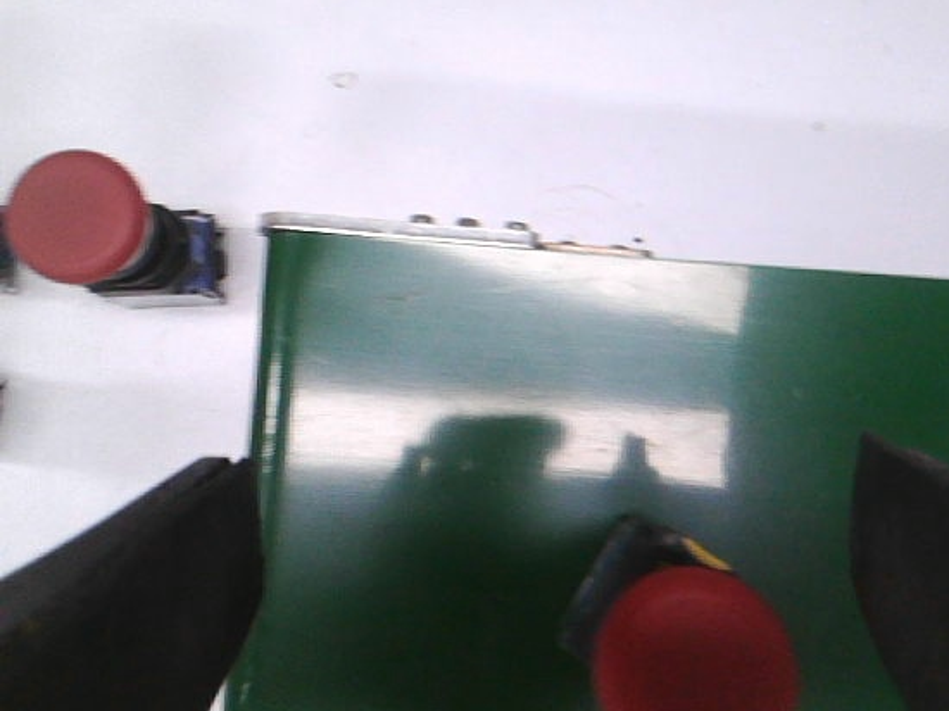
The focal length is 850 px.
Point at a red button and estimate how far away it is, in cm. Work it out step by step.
Position in the image: (78, 213)
Opposite edges: (16, 186), (139, 247)
Size in the image = sqrt((139 - 16)^2 + (247 - 186)^2) = 137 px
Actual size: about 3.7 cm
Distance from the camera = focal length * actual size / size in the image = 850 * 3.7 / 137 = 23.0 cm
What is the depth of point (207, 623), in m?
0.10
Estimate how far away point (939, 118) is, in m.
0.33
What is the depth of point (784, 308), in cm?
24.3
